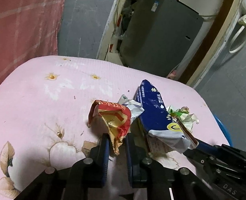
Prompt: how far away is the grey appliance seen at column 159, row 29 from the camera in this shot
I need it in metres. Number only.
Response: 0.858

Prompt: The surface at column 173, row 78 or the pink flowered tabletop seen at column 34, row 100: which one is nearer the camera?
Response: pink flowered tabletop seen at column 34, row 100

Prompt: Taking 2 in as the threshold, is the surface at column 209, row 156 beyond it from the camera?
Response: Yes.

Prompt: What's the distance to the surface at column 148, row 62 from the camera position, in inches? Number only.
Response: 43.6

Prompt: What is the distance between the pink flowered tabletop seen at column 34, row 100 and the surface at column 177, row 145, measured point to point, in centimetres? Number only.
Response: 16.1

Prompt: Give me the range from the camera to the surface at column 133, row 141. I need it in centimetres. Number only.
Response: 10.2

